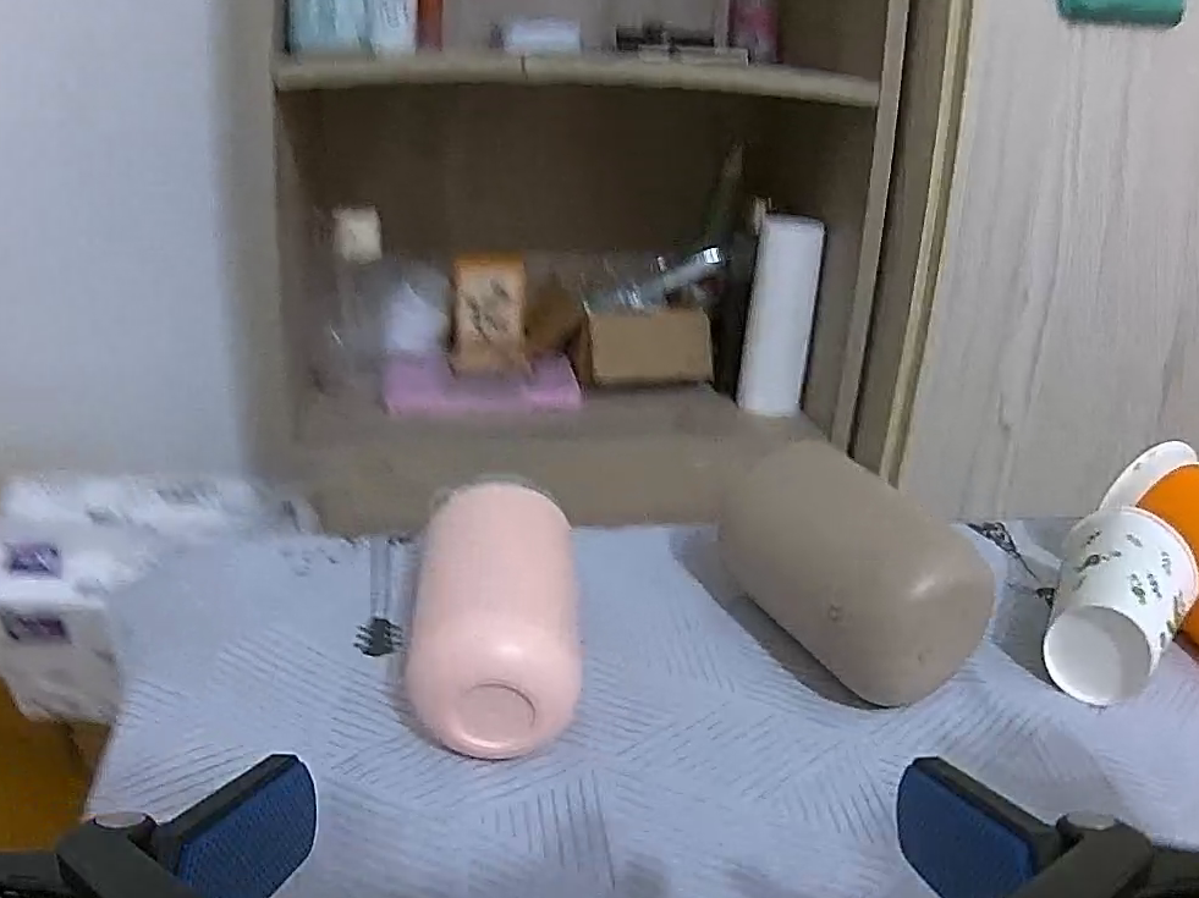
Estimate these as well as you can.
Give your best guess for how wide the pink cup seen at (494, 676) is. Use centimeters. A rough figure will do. 6 cm.
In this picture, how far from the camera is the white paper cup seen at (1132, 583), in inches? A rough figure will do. 14 in.
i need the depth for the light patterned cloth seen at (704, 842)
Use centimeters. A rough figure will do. 30 cm.
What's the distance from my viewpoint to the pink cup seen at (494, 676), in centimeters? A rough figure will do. 30 cm.
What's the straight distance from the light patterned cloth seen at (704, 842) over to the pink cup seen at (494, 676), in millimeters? 90 mm.
